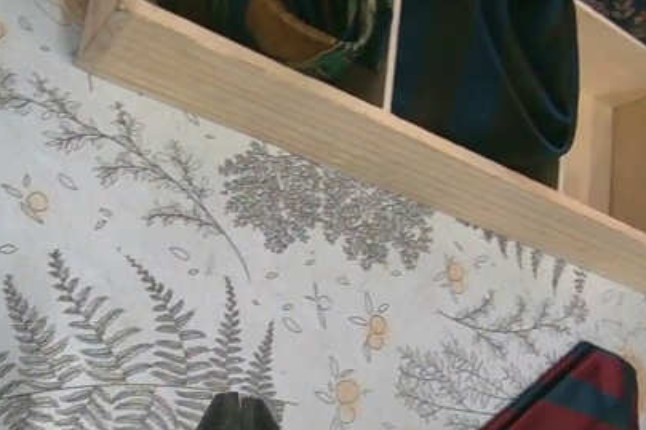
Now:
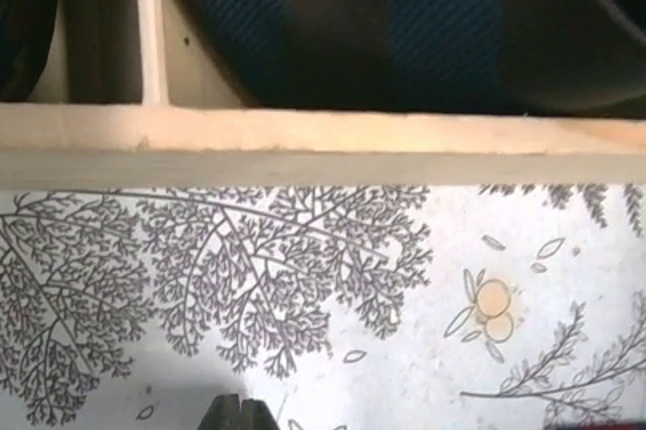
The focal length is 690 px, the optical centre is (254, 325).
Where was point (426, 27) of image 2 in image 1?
[464, 121]
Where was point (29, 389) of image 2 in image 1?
[267, 232]
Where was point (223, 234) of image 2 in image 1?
[352, 197]
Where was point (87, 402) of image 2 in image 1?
[288, 247]
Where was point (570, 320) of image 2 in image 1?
[488, 296]
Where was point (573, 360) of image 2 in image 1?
[488, 316]
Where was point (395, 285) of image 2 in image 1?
[416, 248]
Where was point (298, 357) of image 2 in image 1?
[373, 263]
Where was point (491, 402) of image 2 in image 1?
[450, 320]
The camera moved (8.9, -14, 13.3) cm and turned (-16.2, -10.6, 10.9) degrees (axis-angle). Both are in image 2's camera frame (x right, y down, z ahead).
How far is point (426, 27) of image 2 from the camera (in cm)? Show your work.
In image 1: (464, 121)
Lens distortion: small
With the camera's turn undone = (464, 121) rotated by (16.2, 10.6, -10.9) degrees = (584, -207)
Disparity in y = -207 - 27 = -234 px
Pixels from centre = -207 - 325 = -532 px
Depth = (focal length * move down - pixels from centre * move ahead) / disparity = (690 * (-14) - (-532) * 13.3) / (-234) = (-9660 - (-7075.6)) / (-234) = -2584.4 / (-234) = 11.0 cm
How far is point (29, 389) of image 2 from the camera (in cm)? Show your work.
In image 1: (267, 232)
Lens distortion: small
With the camera's turn undone = (267, 232) rotated by (16.2, 10.6, -10.9) degrees = (363, 2)
Disparity in y = 2 - 389 = -387 px
Pixels from centre = 2 - 325 = -323 px
Depth = (focal length * move down - pixels from centre * move ahead) / disparity = (690 * (-14) - (-323) * 13.3) / (-387) = (-9660 - (-4295.9)) / (-387) = -5364.1 / (-387) = 13.9 cm
